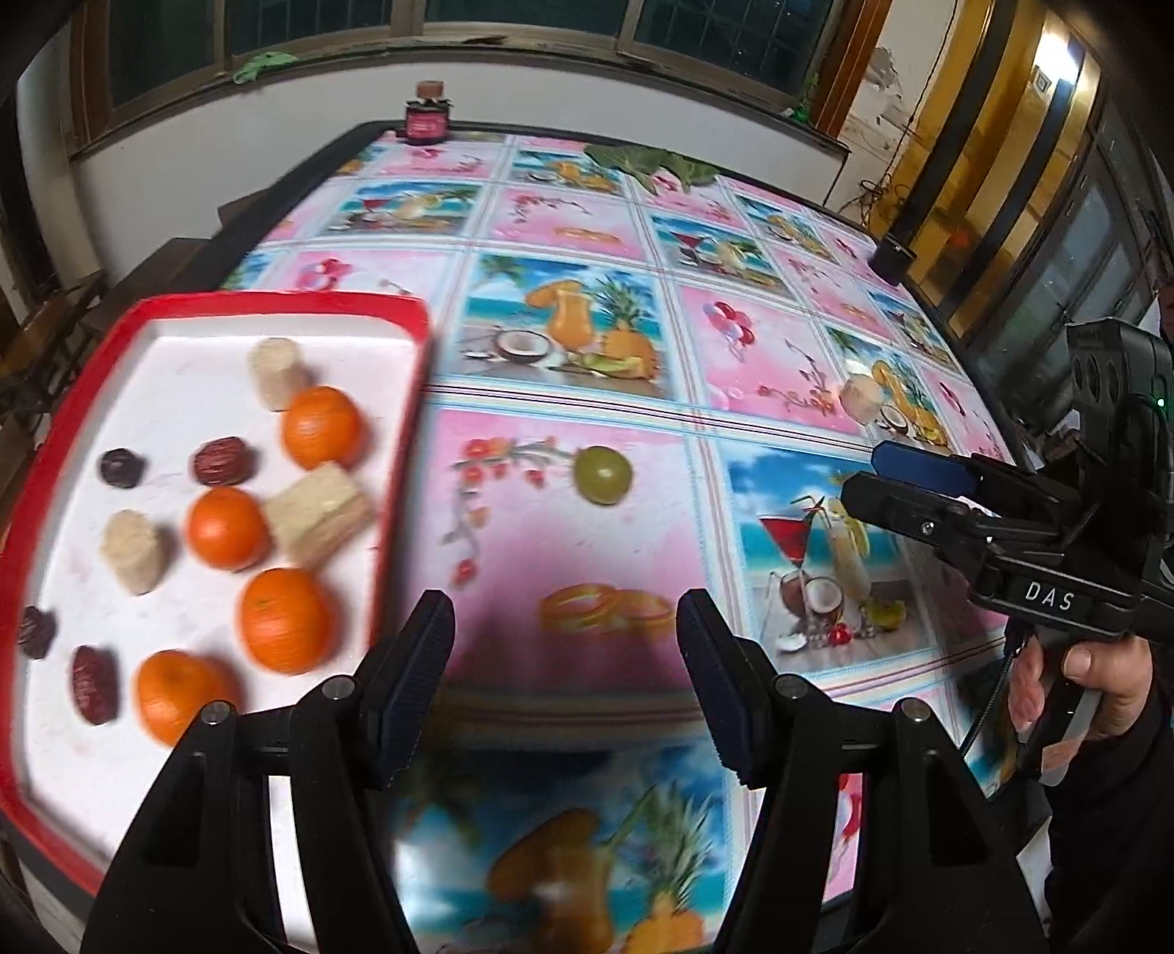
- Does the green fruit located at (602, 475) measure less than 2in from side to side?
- Yes.
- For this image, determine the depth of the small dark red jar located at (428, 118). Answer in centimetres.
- 40.9cm.
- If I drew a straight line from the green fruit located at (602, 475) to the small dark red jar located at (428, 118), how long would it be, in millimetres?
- 526mm.
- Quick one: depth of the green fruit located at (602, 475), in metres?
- 0.205m.
